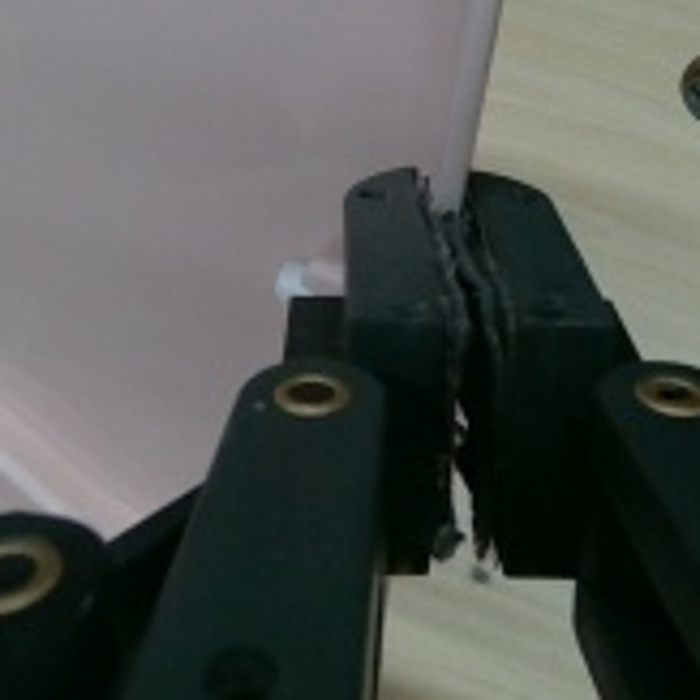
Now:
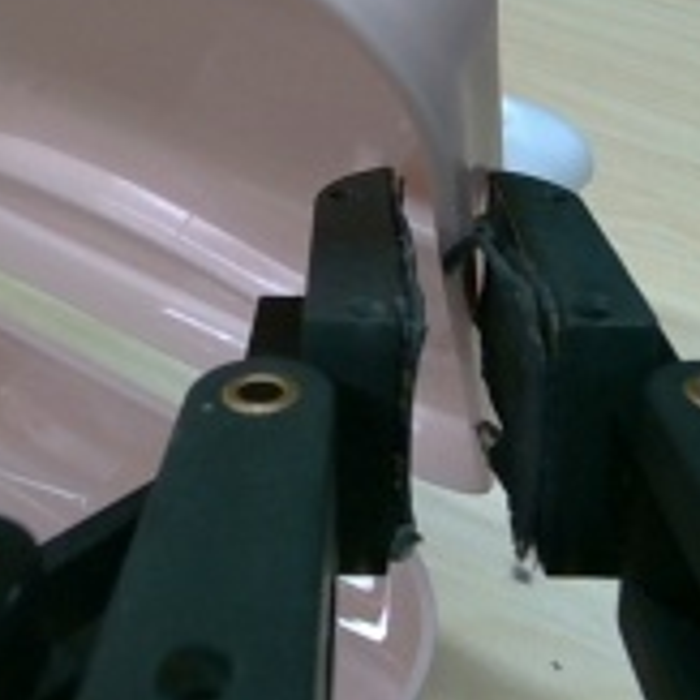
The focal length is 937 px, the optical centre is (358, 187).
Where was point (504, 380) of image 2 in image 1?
on the gripper
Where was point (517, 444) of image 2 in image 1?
on the gripper
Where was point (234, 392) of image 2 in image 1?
on the gripper
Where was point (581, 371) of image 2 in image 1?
on the gripper
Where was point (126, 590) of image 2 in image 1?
on the gripper
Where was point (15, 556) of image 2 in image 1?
on the gripper
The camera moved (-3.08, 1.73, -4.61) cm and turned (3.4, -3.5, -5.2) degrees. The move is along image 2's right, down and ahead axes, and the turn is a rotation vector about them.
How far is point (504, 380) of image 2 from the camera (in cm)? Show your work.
Same point in image 1: it moves with the camera, so can't triangulate
Depth by eye ~ 8.7 cm
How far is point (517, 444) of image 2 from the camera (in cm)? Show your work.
Same point in image 1: it moves with the camera, so can't triangulate
Depth by eye ~ 8.3 cm
